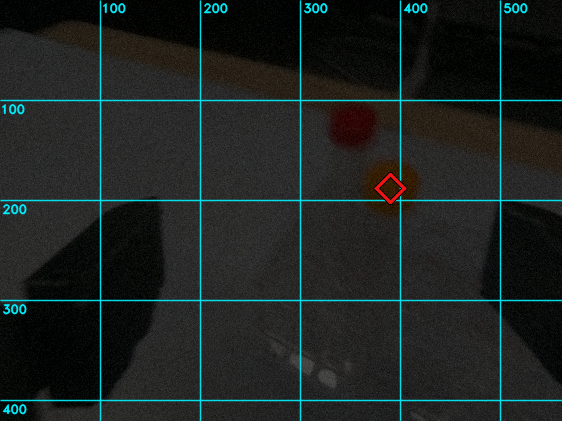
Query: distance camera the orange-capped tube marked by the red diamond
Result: It's about 0.146 m away.
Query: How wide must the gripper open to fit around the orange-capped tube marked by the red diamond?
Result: It's about 0.017 m across.
